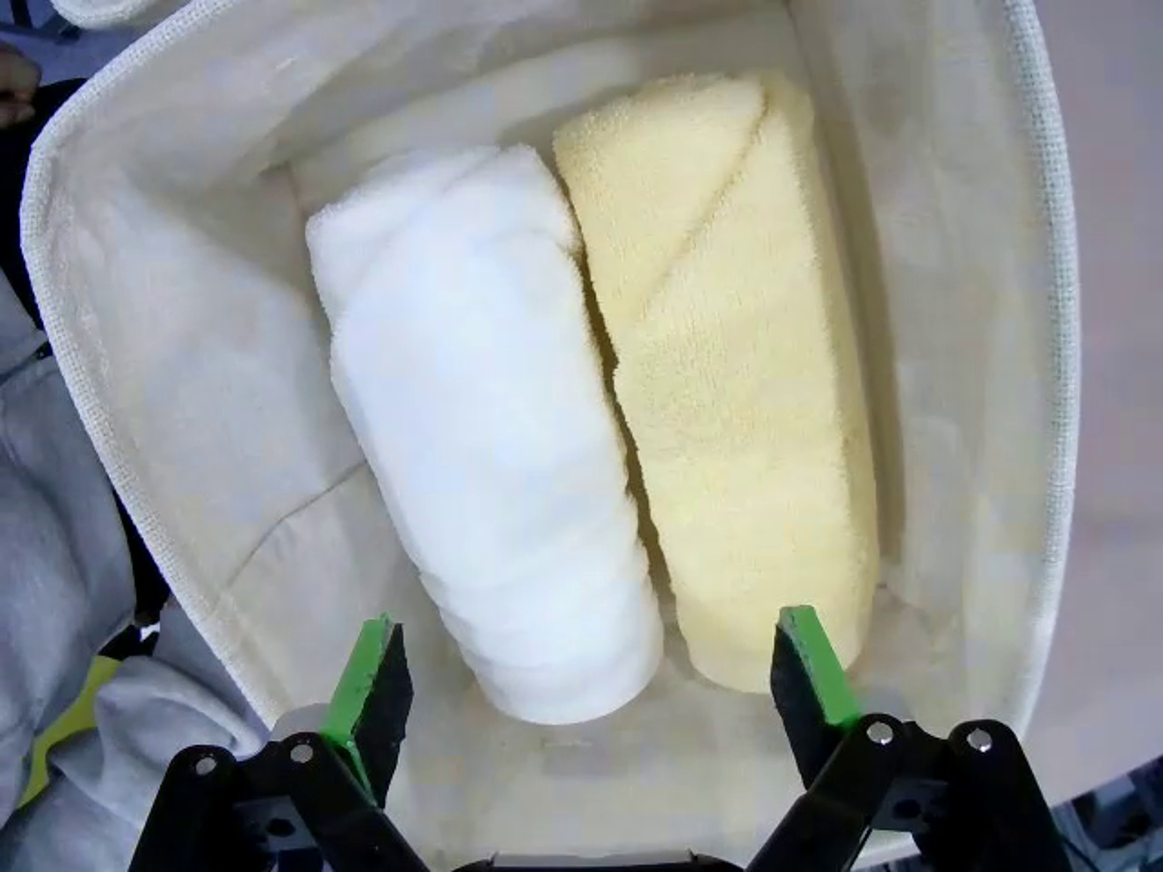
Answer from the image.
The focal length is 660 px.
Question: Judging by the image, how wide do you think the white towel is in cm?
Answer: 8.3 centimeters.

